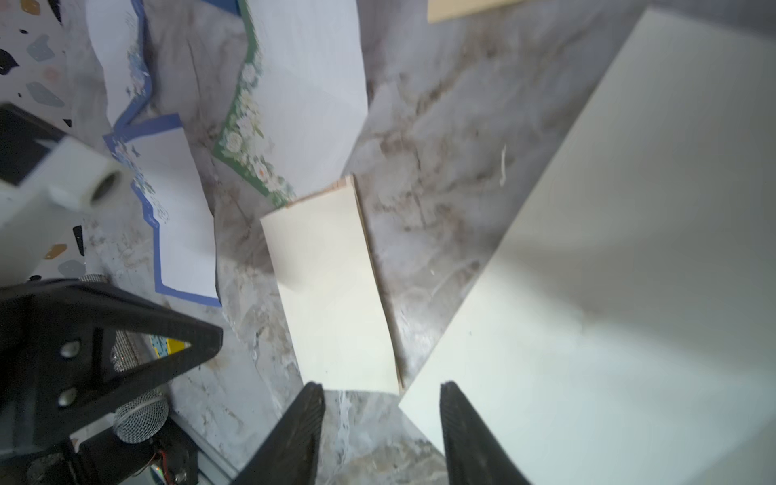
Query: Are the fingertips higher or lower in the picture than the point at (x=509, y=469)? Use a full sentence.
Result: In the picture, the fingertips appear higher than the point at (x=509, y=469).
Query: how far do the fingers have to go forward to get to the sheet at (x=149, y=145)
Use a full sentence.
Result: Moving straight along its axis, the tool tip reaches the level of the sheet at (x=149, y=145) after 194 mm.
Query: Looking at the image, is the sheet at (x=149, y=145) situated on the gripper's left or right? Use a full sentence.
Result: The sheet at (x=149, y=145) is positioned to the gripper's left.
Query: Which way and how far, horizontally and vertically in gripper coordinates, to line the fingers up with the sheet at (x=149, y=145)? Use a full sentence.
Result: Aligning the claw with the sheet at (x=149, y=145) in the end effector's frame takes 215 mm left and 49 mm up.
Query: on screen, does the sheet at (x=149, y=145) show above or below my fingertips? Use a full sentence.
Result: In the camera image, the sheet at (x=149, y=145) is above the fingertips.
